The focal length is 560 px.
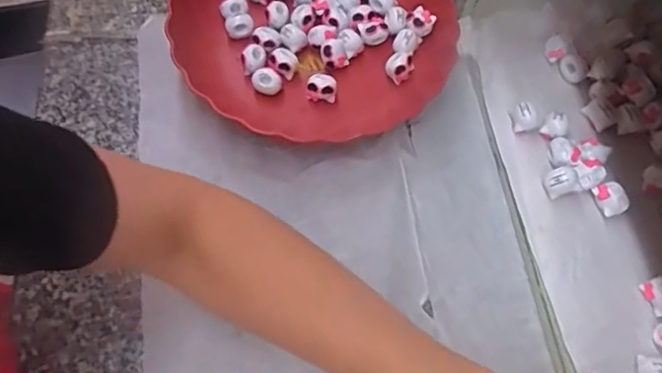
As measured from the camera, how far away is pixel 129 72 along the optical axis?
492 millimetres

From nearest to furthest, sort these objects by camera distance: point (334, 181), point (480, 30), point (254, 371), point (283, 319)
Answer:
point (283, 319) → point (254, 371) → point (334, 181) → point (480, 30)

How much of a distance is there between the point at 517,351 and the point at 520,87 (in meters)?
0.227

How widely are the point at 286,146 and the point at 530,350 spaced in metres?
0.243

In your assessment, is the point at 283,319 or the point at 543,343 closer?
the point at 283,319

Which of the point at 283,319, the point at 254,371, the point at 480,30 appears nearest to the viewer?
the point at 283,319

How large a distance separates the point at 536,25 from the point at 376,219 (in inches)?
9.37

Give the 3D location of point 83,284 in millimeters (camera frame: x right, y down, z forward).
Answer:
(-181, 71, 412)

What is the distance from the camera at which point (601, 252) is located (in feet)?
1.423

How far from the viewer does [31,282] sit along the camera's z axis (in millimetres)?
410

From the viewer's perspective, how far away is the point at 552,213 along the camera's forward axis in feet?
1.458

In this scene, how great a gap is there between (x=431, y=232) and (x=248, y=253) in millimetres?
181

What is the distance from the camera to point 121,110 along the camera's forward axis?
1.564 ft

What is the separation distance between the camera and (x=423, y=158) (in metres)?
0.479

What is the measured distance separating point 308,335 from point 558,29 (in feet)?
1.178

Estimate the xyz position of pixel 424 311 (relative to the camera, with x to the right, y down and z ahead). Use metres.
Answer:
(0.070, 0.092, 0.425)

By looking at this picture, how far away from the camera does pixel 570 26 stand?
49.7cm

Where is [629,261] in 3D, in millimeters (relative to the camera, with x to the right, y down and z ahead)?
(228, 56, 434)

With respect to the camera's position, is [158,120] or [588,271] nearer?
[588,271]

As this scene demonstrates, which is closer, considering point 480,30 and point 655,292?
point 655,292

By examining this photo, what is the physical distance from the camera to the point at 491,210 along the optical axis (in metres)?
0.466

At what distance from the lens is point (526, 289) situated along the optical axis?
0.439 m
